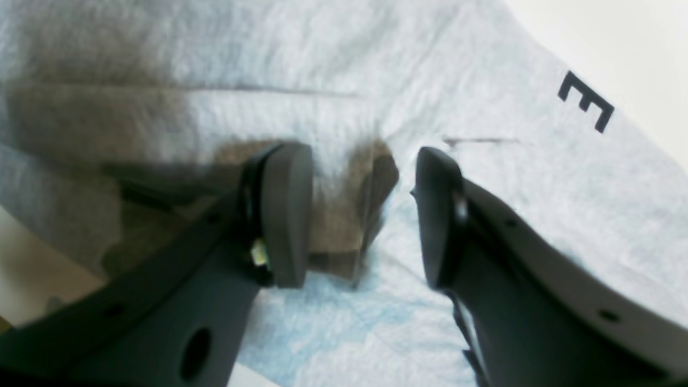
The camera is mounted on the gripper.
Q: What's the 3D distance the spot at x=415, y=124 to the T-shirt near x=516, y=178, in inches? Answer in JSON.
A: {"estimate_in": 2.5}
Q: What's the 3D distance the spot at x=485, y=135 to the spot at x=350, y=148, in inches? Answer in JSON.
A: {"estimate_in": 3.0}
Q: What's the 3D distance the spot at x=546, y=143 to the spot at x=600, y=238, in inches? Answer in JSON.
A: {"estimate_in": 2.7}
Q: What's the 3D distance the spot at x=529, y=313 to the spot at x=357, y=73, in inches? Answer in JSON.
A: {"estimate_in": 4.7}
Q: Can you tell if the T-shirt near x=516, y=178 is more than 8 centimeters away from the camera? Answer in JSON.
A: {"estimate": true}
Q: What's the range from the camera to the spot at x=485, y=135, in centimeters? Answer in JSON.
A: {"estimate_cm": 17.2}
